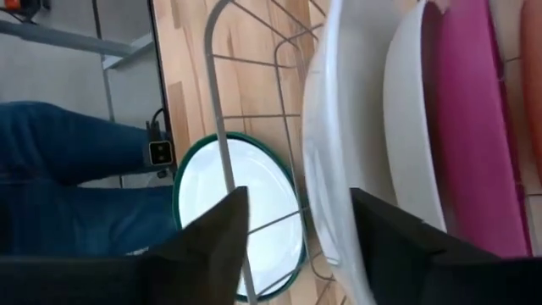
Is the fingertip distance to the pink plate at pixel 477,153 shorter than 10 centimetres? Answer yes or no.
Yes.
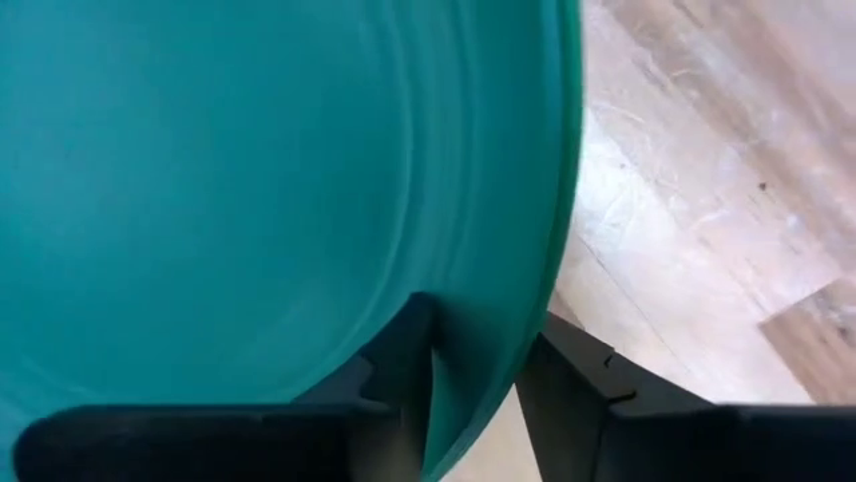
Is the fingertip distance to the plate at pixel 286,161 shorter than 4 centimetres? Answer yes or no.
No.
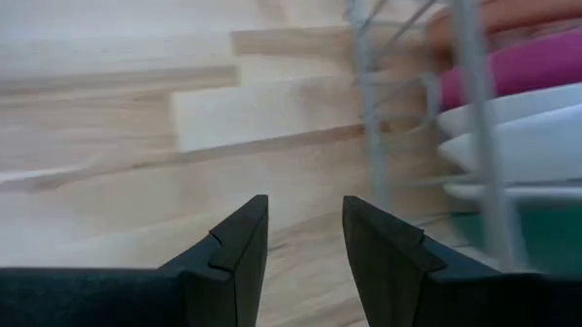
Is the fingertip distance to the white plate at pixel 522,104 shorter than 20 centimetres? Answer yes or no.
Yes.
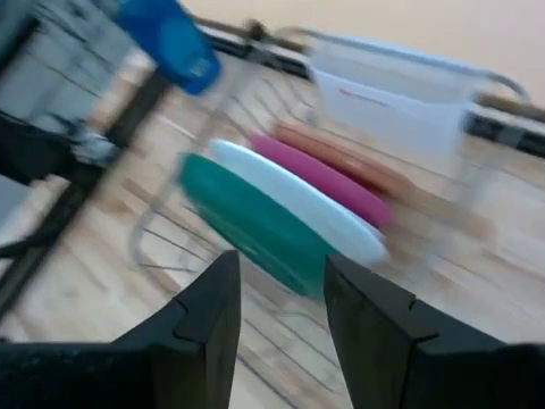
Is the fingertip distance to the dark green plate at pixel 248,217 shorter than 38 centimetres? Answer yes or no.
Yes.
